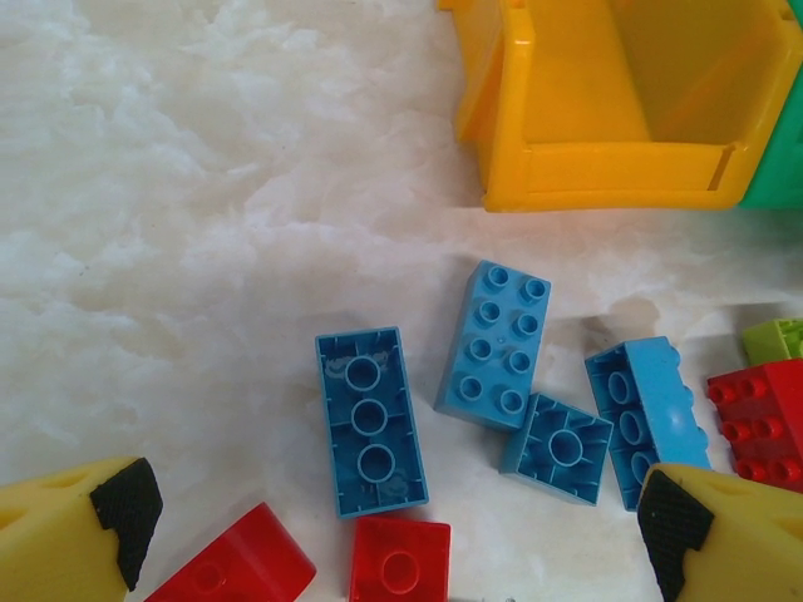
Vertical direction of the blue lego located at [556, 454] from the green brick located at [771, 341] in the frame: down
In camera directions, the green brick located at [771, 341] must be moved to the blue brick located at [378, 469] by 6.8 inches to the left, 1.6 inches down and 1.6 inches back.
Moving the blue lego located at [556, 454] over to the blue brick located at [378, 469] requires a horizontal shift in the frame to the left.
